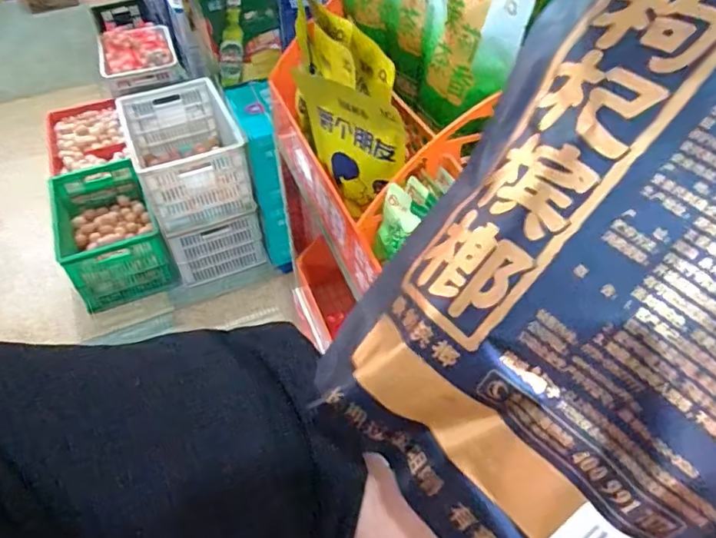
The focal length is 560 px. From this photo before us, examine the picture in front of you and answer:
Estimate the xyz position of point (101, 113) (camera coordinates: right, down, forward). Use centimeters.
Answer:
(-107.3, -65.2, 233.7)

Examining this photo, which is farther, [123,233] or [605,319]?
[123,233]

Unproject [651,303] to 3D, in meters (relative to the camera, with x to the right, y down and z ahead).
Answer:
(0.075, 0.009, 0.142)

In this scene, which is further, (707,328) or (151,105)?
(151,105)

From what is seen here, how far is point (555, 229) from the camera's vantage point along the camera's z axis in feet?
0.509

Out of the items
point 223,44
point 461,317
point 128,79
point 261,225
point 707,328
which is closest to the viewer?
point 707,328

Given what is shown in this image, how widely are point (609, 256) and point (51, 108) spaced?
2.803 metres

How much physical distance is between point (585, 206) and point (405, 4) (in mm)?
572

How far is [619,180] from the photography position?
151 millimetres

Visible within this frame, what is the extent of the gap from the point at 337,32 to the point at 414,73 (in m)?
0.102

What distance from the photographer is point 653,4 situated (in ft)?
0.538

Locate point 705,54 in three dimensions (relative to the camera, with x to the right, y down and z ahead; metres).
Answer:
(0.095, -0.058, 0.152)

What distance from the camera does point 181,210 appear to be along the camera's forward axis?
1.695 m

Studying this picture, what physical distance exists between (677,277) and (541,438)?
55 millimetres

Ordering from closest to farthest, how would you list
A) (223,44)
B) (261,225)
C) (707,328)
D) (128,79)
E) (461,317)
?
(707,328) < (461,317) < (223,44) < (261,225) < (128,79)

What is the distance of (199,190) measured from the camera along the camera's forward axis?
171.7 centimetres

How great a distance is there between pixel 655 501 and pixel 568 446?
0.94 inches

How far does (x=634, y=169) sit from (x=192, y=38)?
94.25 inches

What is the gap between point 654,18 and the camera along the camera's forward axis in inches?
6.41

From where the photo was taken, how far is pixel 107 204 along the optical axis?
2.022 meters

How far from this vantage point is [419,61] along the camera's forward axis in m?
0.655

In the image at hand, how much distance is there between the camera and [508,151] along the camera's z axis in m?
0.176

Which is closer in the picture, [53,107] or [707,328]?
[707,328]
